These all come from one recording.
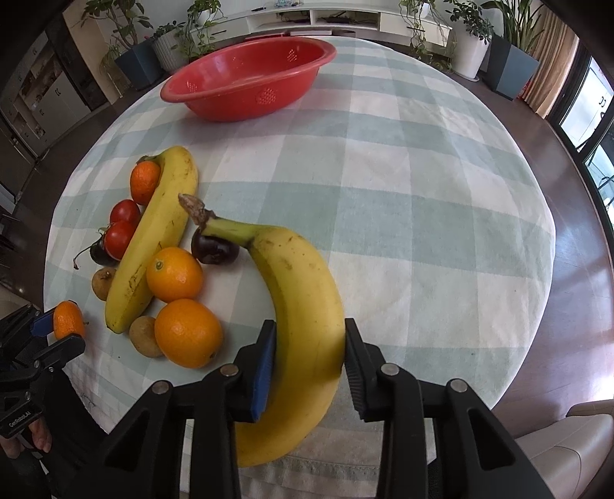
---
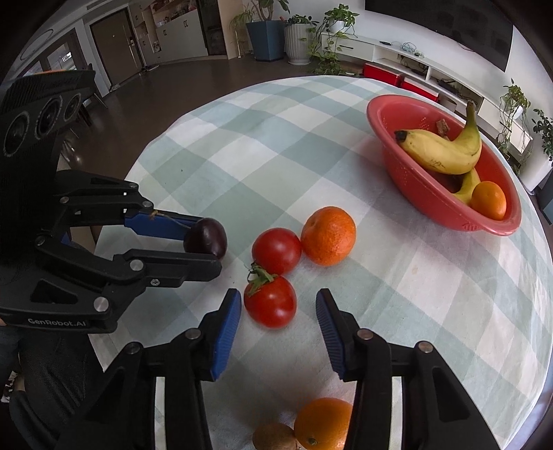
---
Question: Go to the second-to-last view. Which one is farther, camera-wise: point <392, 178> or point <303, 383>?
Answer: Point <392, 178>

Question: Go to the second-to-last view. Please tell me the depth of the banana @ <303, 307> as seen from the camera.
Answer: 103 mm

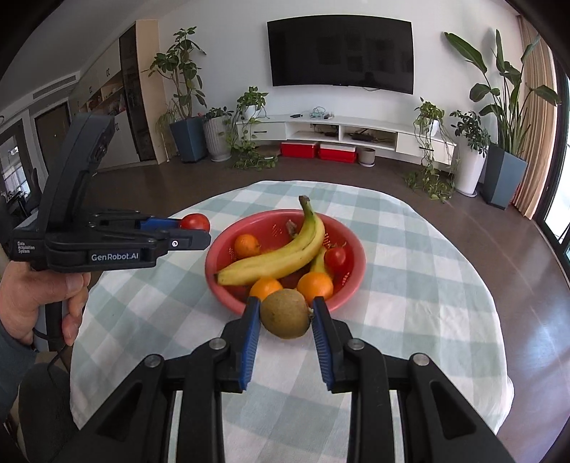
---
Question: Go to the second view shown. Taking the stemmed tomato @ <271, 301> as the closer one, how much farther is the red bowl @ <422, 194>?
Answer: 21 mm

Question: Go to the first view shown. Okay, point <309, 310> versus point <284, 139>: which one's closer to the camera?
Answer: Point <309, 310>

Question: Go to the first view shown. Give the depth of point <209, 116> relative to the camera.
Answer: 187 mm

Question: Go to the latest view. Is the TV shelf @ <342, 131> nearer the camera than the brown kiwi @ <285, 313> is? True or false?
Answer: False

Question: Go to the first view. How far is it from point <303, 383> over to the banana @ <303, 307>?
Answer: 34 mm

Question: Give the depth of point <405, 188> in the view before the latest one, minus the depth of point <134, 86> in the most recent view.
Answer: -1841 mm

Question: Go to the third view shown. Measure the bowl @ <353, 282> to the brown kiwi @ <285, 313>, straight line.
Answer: 138 mm

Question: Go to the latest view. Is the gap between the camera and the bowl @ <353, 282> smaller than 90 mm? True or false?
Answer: False

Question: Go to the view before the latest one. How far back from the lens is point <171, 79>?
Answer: 1945 mm

